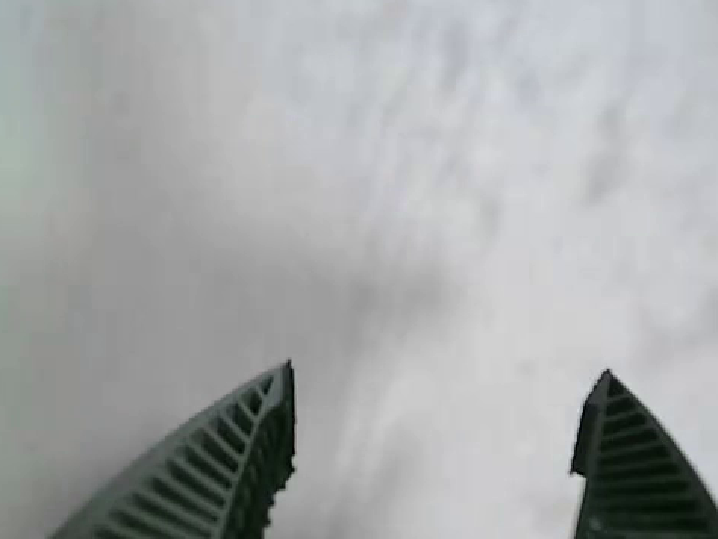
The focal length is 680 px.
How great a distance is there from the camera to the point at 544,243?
6.67 inches

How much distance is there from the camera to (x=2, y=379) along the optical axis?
0.194 meters

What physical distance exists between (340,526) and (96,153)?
0.122m

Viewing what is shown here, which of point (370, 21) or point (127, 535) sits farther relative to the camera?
point (370, 21)

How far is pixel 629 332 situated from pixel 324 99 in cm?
9.6

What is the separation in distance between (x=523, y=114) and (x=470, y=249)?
0.036 m

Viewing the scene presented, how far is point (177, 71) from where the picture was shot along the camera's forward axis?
191 mm

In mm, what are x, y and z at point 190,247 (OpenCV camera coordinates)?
(-46, -6, 186)

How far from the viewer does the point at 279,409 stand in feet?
0.372

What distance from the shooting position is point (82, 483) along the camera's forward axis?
187 millimetres

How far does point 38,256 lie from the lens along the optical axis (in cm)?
19.5

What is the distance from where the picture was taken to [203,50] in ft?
0.623

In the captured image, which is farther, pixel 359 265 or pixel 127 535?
pixel 359 265

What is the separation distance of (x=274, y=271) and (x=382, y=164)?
40 mm

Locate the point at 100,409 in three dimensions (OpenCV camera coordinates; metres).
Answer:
(-0.071, 0.039, 0.187)

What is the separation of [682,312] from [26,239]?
176 millimetres

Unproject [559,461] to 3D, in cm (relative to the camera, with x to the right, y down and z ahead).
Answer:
(4.7, 4.5, 16.5)

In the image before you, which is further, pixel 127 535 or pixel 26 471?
pixel 26 471

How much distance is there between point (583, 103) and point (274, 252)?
0.086 metres

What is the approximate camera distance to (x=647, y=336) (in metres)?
0.164

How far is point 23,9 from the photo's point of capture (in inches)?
7.94
